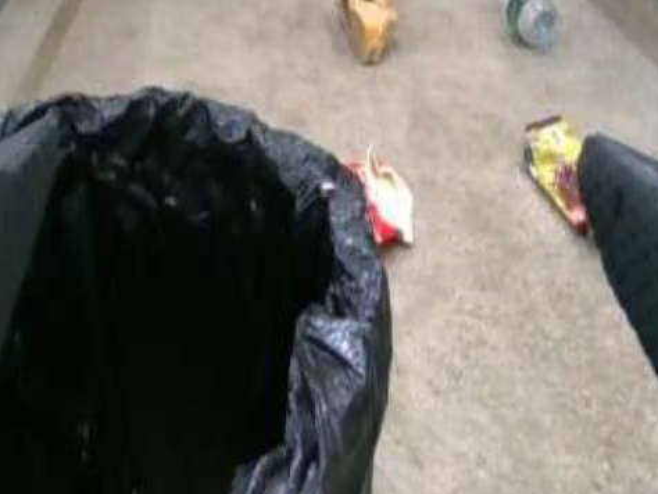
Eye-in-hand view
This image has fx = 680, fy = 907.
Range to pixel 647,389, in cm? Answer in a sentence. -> Pixel 647,389 is at a depth of 61.0 cm.
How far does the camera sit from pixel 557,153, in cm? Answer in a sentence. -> Pixel 557,153 is at a depth of 83.4 cm.
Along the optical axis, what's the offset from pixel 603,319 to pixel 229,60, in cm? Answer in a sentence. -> The additional distance from the camera to pixel 229,60, beyond pixel 603,319, is 40.5 cm.
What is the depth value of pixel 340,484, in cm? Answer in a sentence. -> By my estimate, pixel 340,484 is 20.9 cm from the camera.
